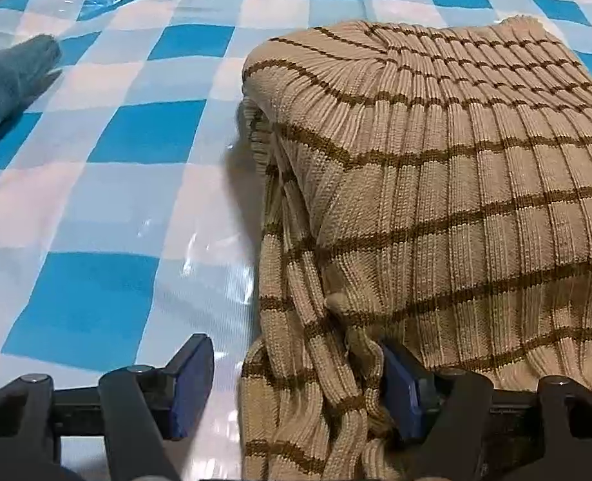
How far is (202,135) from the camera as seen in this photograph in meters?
0.238

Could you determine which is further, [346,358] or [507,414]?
[346,358]

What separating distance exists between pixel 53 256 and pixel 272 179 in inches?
3.88

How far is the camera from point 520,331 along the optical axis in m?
0.129

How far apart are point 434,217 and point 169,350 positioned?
9.7 cm

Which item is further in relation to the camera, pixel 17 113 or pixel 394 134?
pixel 17 113

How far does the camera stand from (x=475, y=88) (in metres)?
0.168

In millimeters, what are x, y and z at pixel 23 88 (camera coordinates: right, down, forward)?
(-167, -93, 250)

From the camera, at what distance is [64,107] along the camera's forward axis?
262 mm

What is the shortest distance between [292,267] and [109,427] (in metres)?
0.086

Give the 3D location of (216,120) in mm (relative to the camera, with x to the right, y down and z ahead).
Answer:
(-42, -63, 245)

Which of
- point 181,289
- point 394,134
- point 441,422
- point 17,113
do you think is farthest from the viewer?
point 17,113

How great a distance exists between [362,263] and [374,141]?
0.038m

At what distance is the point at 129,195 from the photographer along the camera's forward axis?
0.688ft

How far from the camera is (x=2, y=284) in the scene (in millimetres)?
176

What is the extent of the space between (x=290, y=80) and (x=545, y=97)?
4.26 inches

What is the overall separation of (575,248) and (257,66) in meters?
0.131

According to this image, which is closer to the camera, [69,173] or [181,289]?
[181,289]

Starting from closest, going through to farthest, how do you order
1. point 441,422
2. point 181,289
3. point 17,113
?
point 441,422, point 181,289, point 17,113

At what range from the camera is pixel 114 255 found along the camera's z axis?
0.186m

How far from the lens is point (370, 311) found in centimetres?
13.1

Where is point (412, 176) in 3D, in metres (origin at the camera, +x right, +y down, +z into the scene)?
(0.035, -0.019, 0.141)

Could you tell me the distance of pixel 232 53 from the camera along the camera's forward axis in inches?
11.84
